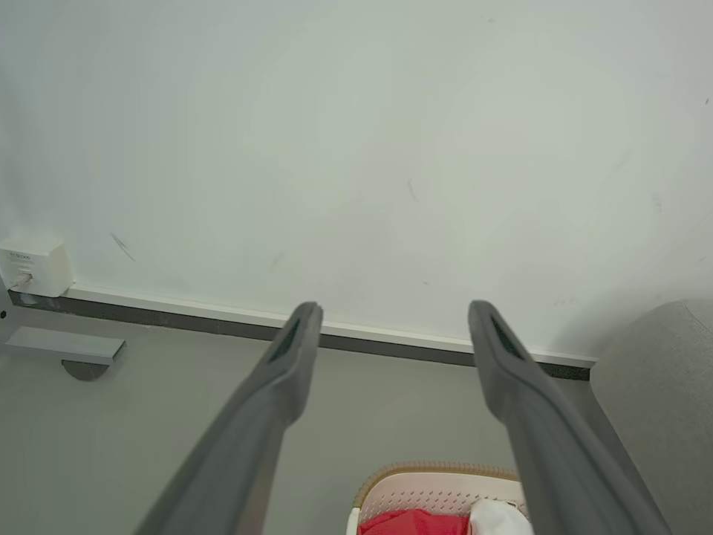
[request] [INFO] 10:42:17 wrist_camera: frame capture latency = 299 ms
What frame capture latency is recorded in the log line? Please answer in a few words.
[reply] 299 ms
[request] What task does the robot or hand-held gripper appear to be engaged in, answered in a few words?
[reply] Possibly handling fabric items in a basket
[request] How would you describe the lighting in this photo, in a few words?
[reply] Dim, soft and slightly cool
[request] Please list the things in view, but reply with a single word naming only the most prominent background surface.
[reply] Wall
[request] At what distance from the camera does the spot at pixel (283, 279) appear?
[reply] 69.5cm.
